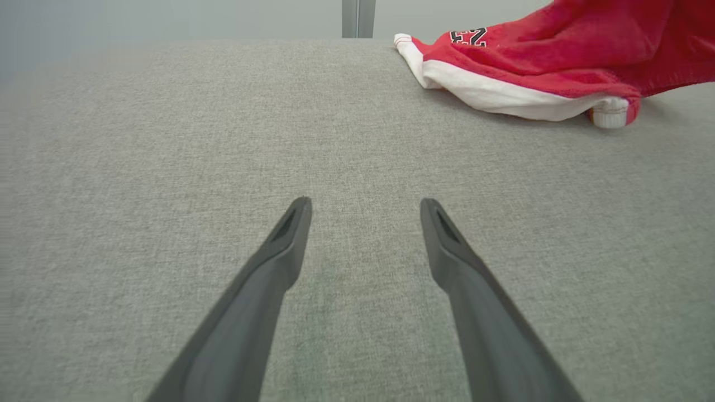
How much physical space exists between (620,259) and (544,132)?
10.4 cm

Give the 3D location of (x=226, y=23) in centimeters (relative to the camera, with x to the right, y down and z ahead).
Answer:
(-28.7, -35.7, 58.1)

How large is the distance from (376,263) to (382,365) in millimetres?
44

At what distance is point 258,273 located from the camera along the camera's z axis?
0.071 meters

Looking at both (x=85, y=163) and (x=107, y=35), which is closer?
(x=85, y=163)

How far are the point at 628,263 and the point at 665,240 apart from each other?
0.038 m

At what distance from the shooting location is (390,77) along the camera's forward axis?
0.256 meters

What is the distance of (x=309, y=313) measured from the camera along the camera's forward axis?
4.75 inches

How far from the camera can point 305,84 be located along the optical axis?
240mm

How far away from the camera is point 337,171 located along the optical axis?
17.2 cm

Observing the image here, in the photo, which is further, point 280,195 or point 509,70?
point 509,70

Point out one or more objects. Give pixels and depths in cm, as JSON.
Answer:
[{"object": "garment", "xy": [530, 62], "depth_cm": 21.4}]

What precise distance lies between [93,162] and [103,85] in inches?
4.76

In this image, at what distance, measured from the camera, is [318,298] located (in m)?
0.125

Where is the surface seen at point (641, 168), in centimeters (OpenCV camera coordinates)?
(20.6, -1.4, 19.1)

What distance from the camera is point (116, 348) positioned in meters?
0.107

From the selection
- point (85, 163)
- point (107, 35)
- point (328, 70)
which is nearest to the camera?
point (85, 163)

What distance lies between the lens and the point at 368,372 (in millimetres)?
109
